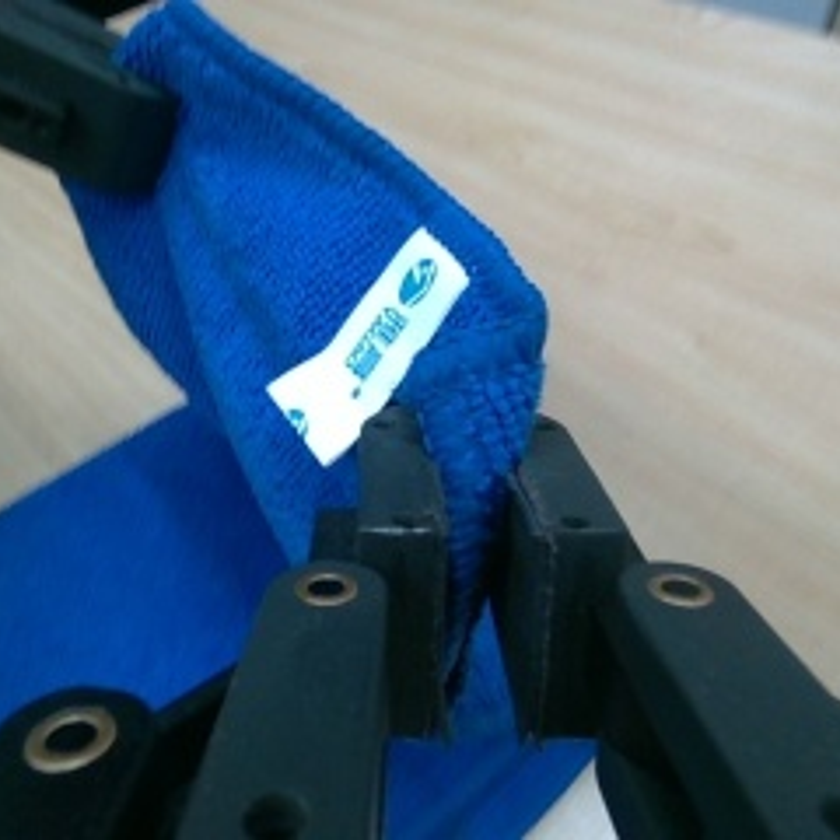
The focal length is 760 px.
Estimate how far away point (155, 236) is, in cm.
15.3
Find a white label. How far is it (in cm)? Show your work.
Location: (334, 393)
Edges: (297, 429), (457, 262)
Apparent span = √((457 - 297)² + (429 - 262)²) = 231 px
Actual span ≈ 3.2 cm
Distance from the camera = focal length × actual span / apparent span = 760 × 3.2 / 231 = 10.5 cm
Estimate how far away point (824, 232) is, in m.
0.281
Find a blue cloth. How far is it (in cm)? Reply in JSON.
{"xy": [96, 589], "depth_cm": 20.4}
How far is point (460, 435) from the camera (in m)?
0.087
